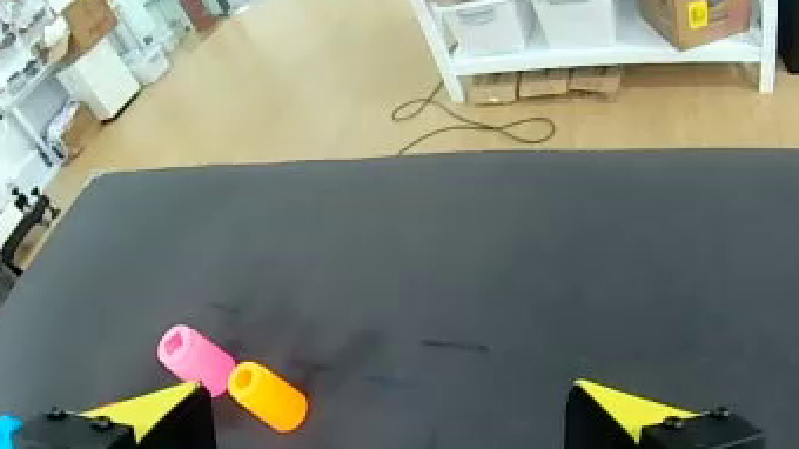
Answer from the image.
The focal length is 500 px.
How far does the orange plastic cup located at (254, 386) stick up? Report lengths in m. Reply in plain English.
I'd say 0.051 m.
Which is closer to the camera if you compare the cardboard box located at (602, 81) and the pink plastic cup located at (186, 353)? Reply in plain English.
The pink plastic cup, it seems.
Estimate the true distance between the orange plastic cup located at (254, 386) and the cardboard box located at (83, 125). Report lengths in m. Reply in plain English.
I'd say 4.113 m.
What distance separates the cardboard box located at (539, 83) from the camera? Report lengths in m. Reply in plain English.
1.560 m, roughly.
